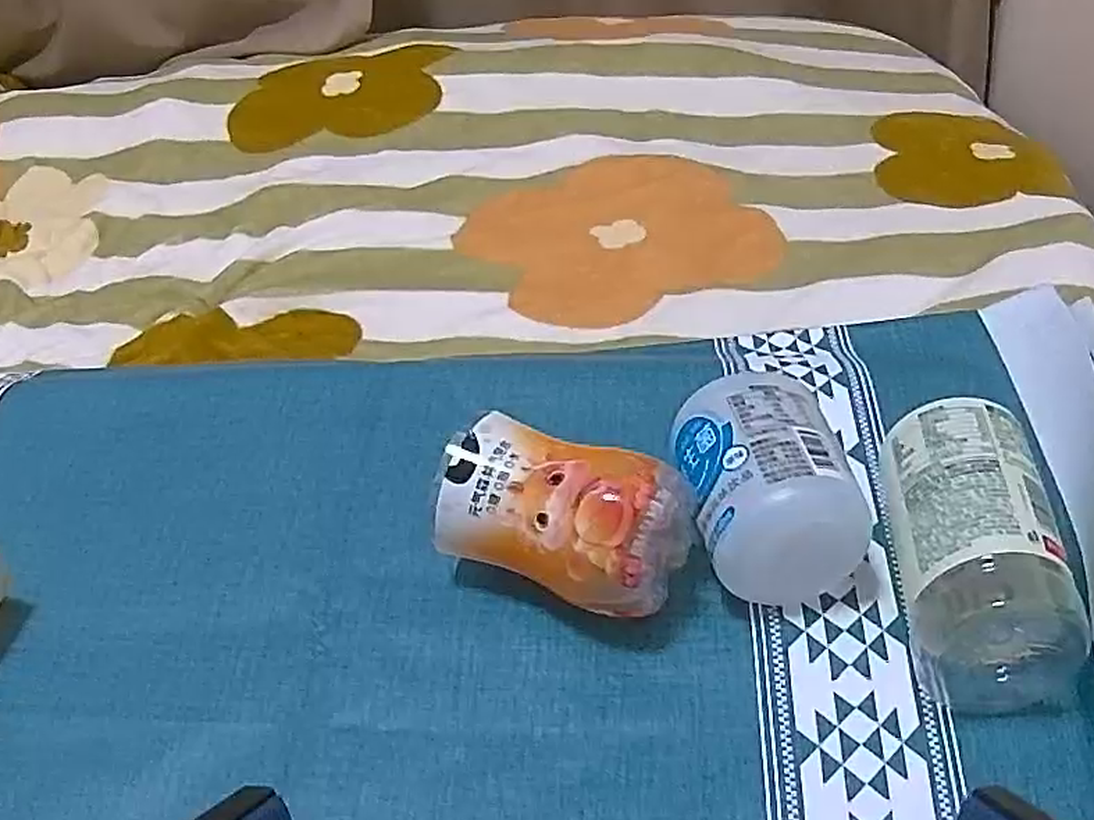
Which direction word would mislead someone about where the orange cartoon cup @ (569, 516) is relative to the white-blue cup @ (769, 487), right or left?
right
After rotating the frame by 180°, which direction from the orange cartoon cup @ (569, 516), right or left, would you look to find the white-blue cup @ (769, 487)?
left
